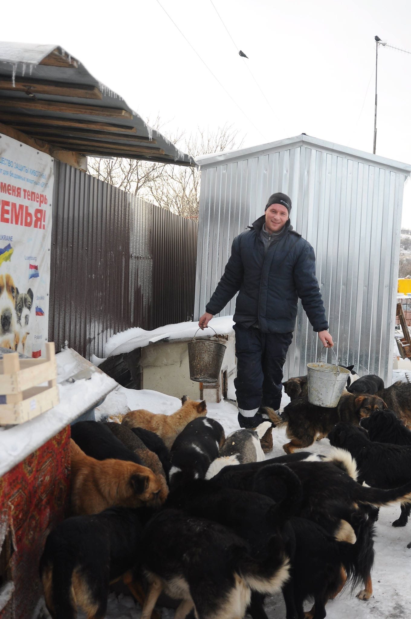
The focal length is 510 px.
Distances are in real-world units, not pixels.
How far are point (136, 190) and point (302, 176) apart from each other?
15.2 m

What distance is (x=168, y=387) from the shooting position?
25.6 feet

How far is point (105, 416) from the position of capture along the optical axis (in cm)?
546

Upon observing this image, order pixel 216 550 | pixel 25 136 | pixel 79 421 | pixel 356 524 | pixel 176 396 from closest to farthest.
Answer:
pixel 216 550 < pixel 356 524 < pixel 79 421 < pixel 25 136 < pixel 176 396

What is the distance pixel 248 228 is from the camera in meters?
7.13

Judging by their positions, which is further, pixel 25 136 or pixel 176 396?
pixel 176 396

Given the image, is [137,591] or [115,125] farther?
[115,125]

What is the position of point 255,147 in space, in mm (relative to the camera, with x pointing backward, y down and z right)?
(-8672, -2727, 843)

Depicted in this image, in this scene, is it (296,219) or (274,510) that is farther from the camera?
(296,219)

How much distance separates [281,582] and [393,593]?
4.17 feet

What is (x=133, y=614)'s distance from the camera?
121 inches

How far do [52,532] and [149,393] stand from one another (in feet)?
14.6

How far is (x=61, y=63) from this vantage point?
10.3 feet

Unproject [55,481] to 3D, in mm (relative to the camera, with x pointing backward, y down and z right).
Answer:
(-3066, 1022, -896)

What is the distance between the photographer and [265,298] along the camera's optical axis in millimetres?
5918

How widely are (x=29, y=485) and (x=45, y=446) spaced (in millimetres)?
291

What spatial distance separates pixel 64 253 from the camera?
611cm

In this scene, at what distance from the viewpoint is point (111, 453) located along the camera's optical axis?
3.84m

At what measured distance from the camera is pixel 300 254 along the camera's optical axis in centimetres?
595

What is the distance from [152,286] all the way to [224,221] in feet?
5.96

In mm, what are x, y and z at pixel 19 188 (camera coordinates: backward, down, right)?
(-4484, -1055, -1618)

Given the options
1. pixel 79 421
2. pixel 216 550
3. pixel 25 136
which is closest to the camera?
pixel 216 550

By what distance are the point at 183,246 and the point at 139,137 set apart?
262 inches
